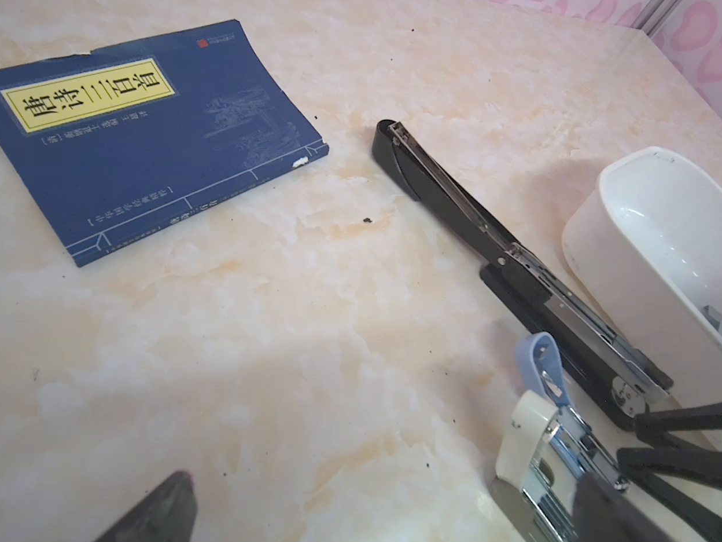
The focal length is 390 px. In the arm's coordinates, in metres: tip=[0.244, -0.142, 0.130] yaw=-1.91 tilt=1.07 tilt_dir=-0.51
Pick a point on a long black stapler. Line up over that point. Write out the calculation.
Long black stapler: pixel (609, 367)
Going straight down, the gripper lands at: (301, 522)
Offset right in the image ≈ 0.207 m
Offset up in the image ≈ 0.089 m
Image right, in the arm's axes = (cos(yaw), sin(yaw)) = (cos(-1.91), sin(-1.91)) = (-0.333, -0.943)
Image up, in the arm's axes = (-sin(yaw), cos(yaw)) = (0.943, -0.333)
Move = offset right × image right + offset up × image up = 0.207 × (-0.333, -0.943) + 0.089 × (0.943, -0.333) = (0.015, -0.225) m
Target = tip + move = (0.244, -0.142) + (0.015, -0.225) = (0.259, -0.367) m
Length of the move = √(0.015² + (-0.225)²) = 0.225 m
Lined up before the move (within 0.02 m)? 0.225 ≥ 0.02, so no
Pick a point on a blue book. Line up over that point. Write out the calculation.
Blue book: pixel (146, 129)
Going straight down, the gripper lands at: (301, 522)
Offset right in the image ≈ -0.128 m
Offset up in the image ≈ 0.209 m
Image right, in the arm's axes = (cos(yaw), sin(yaw)) = (cos(-1.91), sin(-1.91)) = (-0.333, -0.943)
Image up, in the arm's axes = (-sin(yaw), cos(yaw)) = (0.943, -0.333)
Move = offset right × image right + offset up × image up = -0.128 × (-0.333, -0.943) + 0.209 × (0.943, -0.333) = (0.240, 0.051) m
Target = tip + move = (0.244, -0.142) + (0.240, 0.051) = (0.484, -0.091) m
Length of the move = √(0.240² + 0.051²) = 0.245 m
Lined up before the move (within 0.02 m)? 0.245 ≥ 0.02, so no
